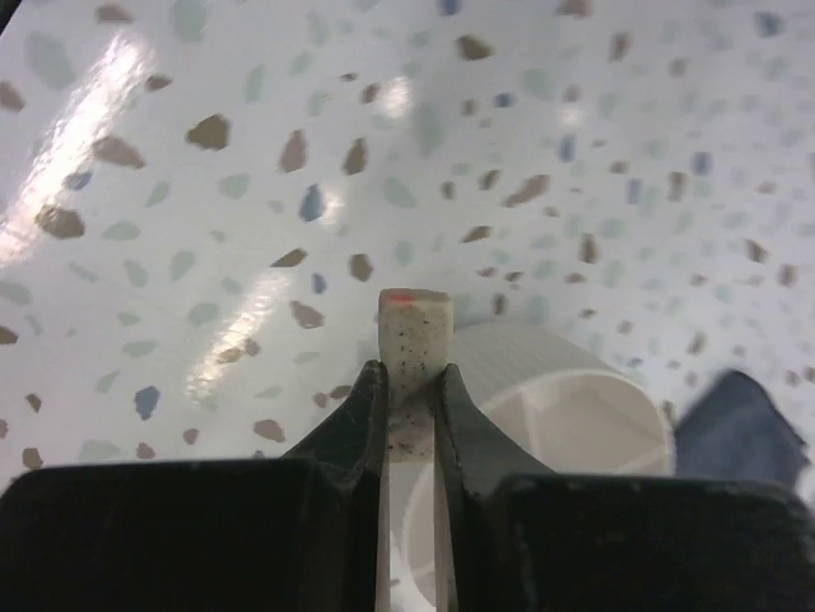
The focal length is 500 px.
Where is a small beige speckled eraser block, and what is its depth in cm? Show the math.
Position in the image: (414, 315)
Edge pixels: (415, 290), (415, 460)
Span in the image = 460 - 290 = 170 px
Real span ≈ 4.7 cm
Depth = focal length × real span / span in the image = 500 × 4.7 / 170 = 13.8 cm
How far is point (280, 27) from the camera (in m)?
0.225
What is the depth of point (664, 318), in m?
0.355
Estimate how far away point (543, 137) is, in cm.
28.3
